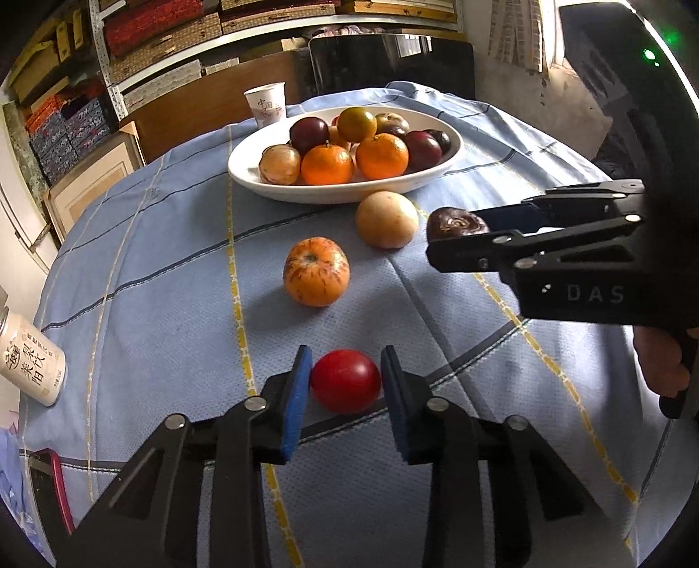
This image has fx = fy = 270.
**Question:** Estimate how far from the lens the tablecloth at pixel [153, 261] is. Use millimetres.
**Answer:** The camera is 215 millimetres from the tablecloth at pixel [153, 261].

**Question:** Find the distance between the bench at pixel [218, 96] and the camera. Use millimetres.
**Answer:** 888 millimetres.

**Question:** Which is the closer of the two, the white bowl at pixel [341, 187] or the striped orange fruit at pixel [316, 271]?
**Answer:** The striped orange fruit.

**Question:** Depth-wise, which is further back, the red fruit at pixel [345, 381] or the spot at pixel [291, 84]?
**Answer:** That would be the spot at pixel [291, 84].

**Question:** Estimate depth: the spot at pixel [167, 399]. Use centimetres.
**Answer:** Somewhere near 13.2 centimetres.

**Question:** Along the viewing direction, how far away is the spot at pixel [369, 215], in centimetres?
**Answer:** About 17.6 centimetres.

